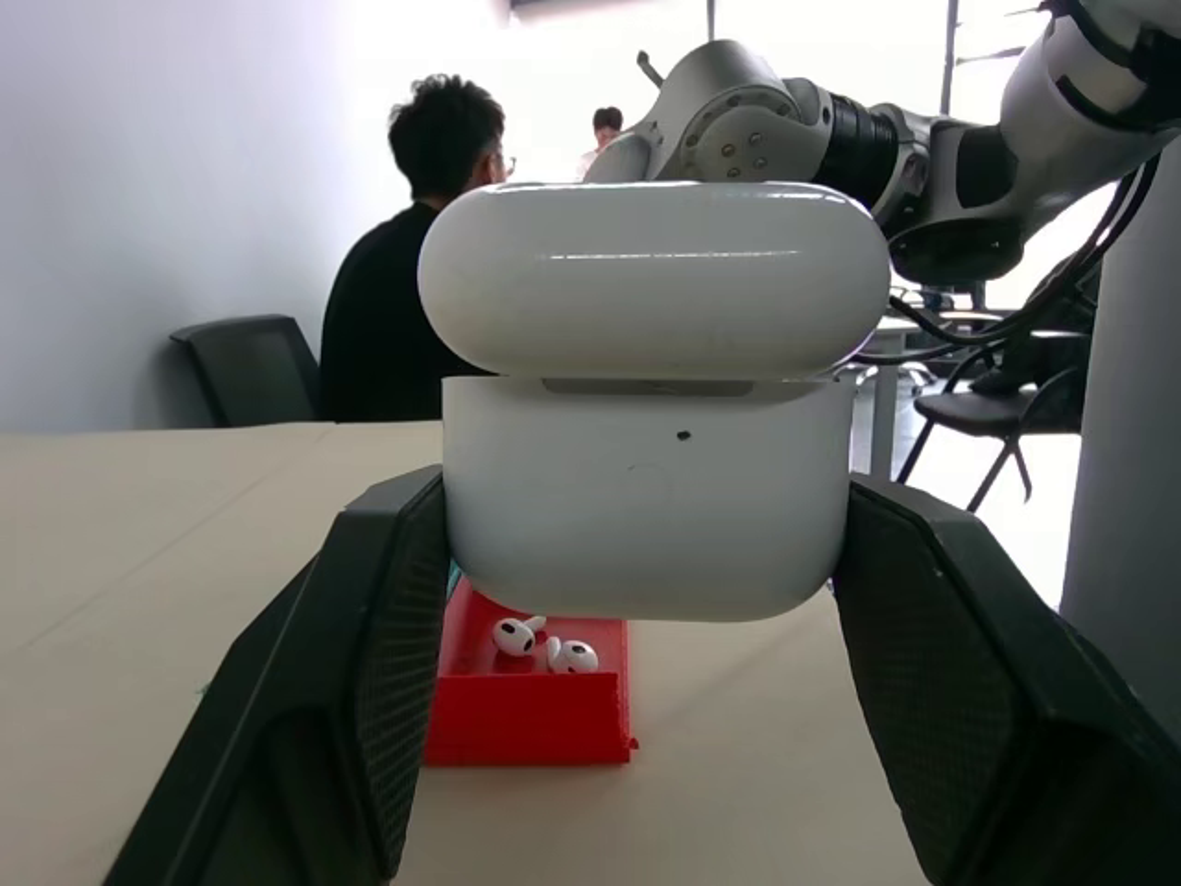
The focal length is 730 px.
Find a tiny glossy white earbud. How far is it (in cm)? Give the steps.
Pixel: (572, 656)
Edge pixels: (547, 655), (595, 655)
Size in the image = 595 − 547 = 48 px
Real size ≈ 2.1 cm
Depth = focal length × real size / size in the image = 730 × 2.1 / 48 = 31.9 cm
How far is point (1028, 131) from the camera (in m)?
0.303
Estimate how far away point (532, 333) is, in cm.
8.1
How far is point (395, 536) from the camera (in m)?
0.075
